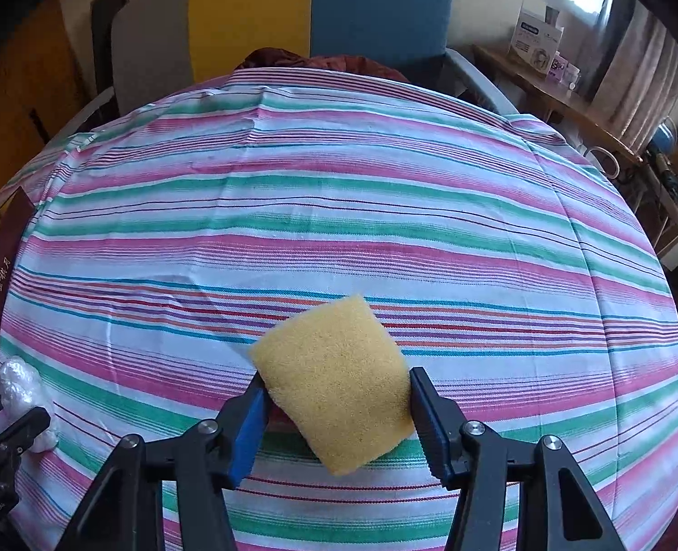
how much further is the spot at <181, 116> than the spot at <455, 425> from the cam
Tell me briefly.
Around 18.8cm, I think.
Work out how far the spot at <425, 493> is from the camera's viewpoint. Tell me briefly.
The camera is 10.1cm from the spot at <425, 493>.
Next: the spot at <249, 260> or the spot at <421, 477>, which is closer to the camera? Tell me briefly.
The spot at <421, 477> sits closer.
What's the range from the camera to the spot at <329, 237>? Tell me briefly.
Roughly 18.0cm from the viewpoint.
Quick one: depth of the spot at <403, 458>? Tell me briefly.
11.2cm from the camera.
